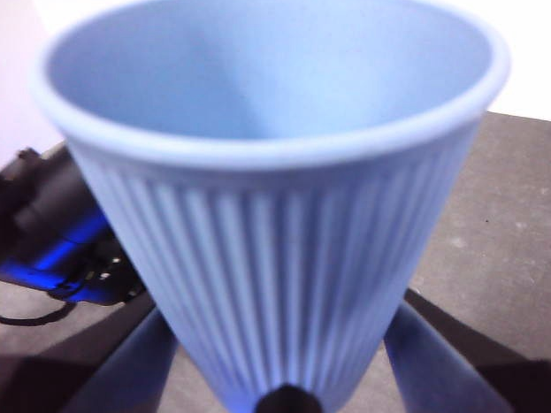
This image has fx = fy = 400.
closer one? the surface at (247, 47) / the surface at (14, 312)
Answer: The surface at (247, 47).
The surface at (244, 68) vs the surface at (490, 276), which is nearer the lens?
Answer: The surface at (244, 68).
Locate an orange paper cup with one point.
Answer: Can't see any orange paper cup.
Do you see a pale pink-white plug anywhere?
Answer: No.
